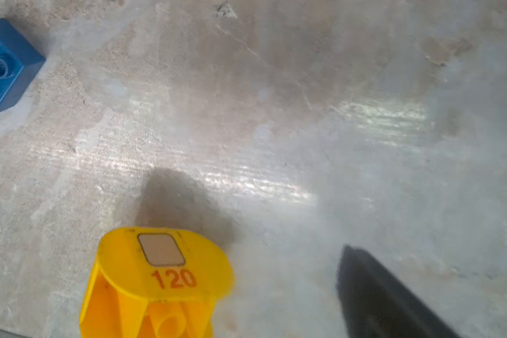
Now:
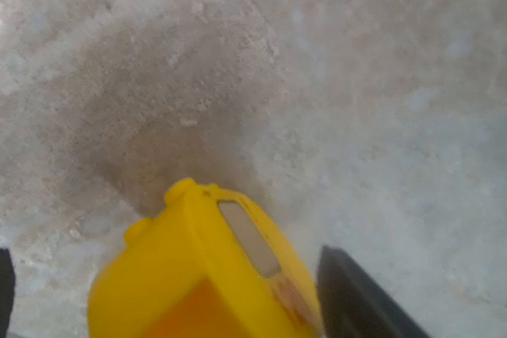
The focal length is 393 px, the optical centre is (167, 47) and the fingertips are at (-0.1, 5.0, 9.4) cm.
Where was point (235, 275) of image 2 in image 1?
[123, 269]
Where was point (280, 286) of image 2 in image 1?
[170, 270]
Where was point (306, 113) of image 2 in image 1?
[197, 166]
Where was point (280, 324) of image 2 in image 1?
[150, 286]
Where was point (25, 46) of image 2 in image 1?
[50, 183]
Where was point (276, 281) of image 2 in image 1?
[170, 268]
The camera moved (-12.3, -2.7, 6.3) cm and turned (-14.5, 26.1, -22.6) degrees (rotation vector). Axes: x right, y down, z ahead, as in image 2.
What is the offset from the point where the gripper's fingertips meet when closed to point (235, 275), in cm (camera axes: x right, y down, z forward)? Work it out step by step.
In image 1: (123, 269)
Lens distortion: small
Corrected for the turn = (123, 269) rotated by (14.5, -26.1, 22.6) degrees = (-142, 112)
Shift in x = -142 - 235 = -377 px
Pixels from centre = -142 - 167 = -309 px
Depth = (focal length × move right - pixels from centre × move ahead) / shift = (393 × (-12.3) - (-309) × 6.3) / (-377) = (-4833.9 - (-1946.7)) / (-377) = -2887.2 / (-377) = 7.7 cm
Right of the camera ≈ 1.3 cm
Down from the camera ≈ 4.2 cm
Offset = (right, down, depth) - fingertips = (1.3, 4.2, 7.7) - (-0.1, 5.0, 9.4) = (1.4, -0.8, -1.7) cm
Between the fingers? maybe
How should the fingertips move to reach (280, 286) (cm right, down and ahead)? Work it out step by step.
In image 1: (170, 270)
Lens distortion: small
Corrected for the turn = (170, 270) rotated by (14.5, -26.1, 22.6) degrees = (-83, 124)
Shift in x = -83 - 280 = -363 px
Pixels from centre = -83 - 167 = -250 px
Depth = (focal length × move right - pixels from centre × move ahead) / shift = (393 × (-12.3) - (-250) × 6.3) / (-363) = (-4833.9 - (-1575)) / (-363) = -3258.9 / (-363) = 9.0 cm
Right of the camera ≈ 2.6 cm
Down from the camera ≈ 5.1 cm
Offset = (right, down, depth) - fingertips = (2.6, 5.1, 9.0) - (-0.1, 5.0, 9.4) = (2.7, 0.1, -0.4) cm
Between the fingers? maybe
